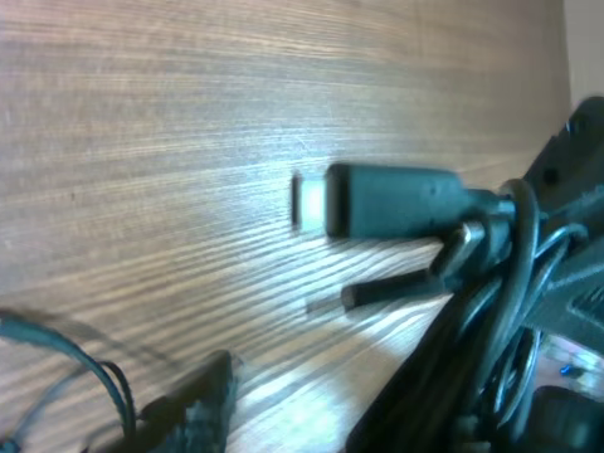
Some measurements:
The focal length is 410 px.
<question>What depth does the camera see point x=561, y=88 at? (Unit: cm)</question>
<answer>69.7</answer>
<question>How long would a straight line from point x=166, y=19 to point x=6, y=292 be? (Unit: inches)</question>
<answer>7.3</answer>
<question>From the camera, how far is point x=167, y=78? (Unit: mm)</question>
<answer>266</answer>
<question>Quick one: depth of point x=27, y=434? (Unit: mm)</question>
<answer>220</answer>
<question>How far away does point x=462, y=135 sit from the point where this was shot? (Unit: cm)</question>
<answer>48.6</answer>
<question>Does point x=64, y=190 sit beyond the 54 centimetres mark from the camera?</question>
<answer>No</answer>
